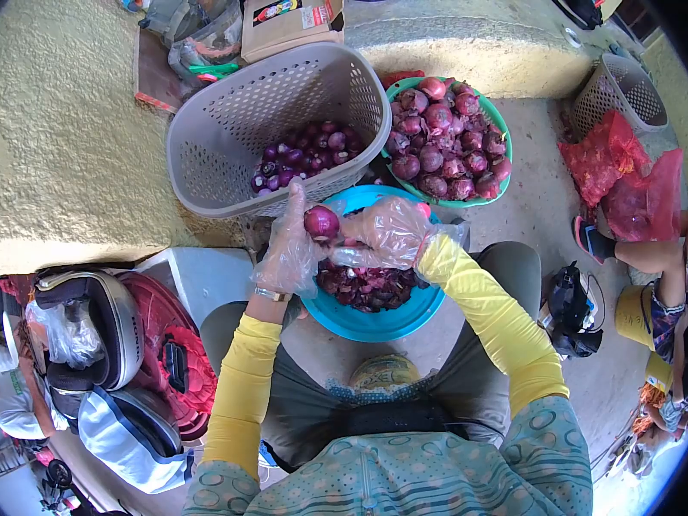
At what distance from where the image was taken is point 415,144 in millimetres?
508

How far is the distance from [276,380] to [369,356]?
0.521 metres

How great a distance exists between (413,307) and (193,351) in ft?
1.803

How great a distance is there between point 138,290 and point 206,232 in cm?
24.0

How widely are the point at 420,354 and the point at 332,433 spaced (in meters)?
0.489

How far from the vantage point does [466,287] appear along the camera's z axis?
0.993 feet

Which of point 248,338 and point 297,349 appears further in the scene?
point 297,349

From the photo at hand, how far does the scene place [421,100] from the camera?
1.537ft

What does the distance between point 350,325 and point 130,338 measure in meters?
0.510

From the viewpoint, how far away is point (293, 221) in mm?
329

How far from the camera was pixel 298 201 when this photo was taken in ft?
1.103

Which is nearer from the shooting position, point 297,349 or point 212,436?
point 212,436

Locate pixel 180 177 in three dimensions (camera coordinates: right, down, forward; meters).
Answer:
(-0.340, -0.171, 0.463)

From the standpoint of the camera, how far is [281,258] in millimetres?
308

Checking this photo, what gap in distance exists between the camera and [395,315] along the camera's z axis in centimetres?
72.8

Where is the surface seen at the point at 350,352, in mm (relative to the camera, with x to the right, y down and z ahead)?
(24, 311, 840)

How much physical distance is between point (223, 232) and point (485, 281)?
68.2 centimetres

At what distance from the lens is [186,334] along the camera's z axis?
440mm

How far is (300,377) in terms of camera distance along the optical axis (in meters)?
0.409

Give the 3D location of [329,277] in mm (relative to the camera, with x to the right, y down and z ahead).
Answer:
(-40, 56, 745)
